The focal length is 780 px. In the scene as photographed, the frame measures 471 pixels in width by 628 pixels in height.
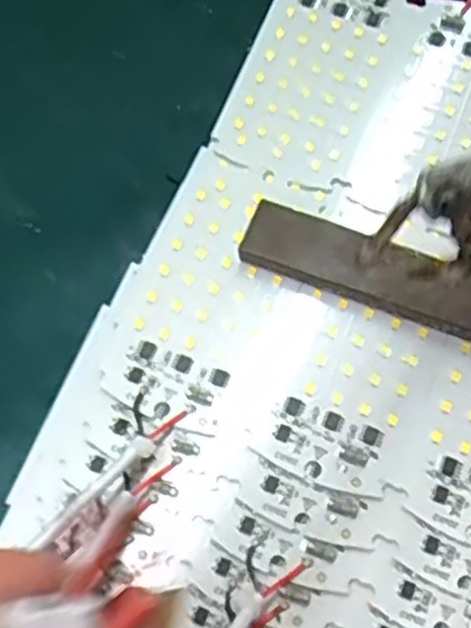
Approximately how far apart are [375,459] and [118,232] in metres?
0.134

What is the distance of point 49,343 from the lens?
11.13 inches

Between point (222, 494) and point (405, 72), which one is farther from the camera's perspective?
point (405, 72)

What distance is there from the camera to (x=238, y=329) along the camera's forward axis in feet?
0.819

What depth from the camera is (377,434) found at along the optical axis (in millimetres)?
235

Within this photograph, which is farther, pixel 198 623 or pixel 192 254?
pixel 192 254

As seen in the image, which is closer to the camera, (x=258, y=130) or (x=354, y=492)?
(x=354, y=492)

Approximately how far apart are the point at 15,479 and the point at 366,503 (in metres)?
0.117

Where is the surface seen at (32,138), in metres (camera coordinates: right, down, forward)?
(-0.083, -0.072, 0.322)

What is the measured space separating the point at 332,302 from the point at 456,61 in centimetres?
10.2

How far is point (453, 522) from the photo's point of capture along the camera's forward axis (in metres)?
0.226

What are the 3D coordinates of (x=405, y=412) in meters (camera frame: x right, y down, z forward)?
(0.052, 0.030, 0.237)

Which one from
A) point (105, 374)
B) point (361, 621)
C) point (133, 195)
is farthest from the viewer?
point (133, 195)

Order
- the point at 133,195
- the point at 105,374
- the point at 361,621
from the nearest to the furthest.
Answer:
the point at 361,621 < the point at 105,374 < the point at 133,195

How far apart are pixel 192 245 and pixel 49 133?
10.2cm

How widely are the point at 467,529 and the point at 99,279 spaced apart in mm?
156

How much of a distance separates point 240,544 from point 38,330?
4.29 inches

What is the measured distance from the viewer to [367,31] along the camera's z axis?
0.278 meters

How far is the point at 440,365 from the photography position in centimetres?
24.1

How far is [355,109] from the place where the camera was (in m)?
0.269

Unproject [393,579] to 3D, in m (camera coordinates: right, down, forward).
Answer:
(0.046, 0.077, 0.226)

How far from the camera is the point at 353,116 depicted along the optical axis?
0.883 ft

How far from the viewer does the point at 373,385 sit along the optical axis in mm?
240
